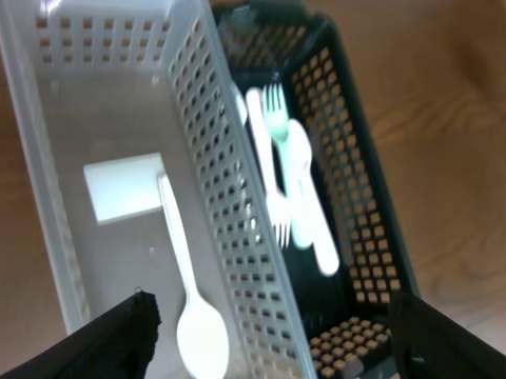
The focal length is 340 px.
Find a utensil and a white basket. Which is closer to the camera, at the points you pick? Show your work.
Utensil: pixel (278, 204), depth ~ 32.4 cm
White basket: pixel (118, 77), depth ~ 28.8 cm
Depths: 28.8 < 32.4
Answer: white basket
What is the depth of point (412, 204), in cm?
44.6
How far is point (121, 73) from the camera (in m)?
0.29
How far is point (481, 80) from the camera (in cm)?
60.3
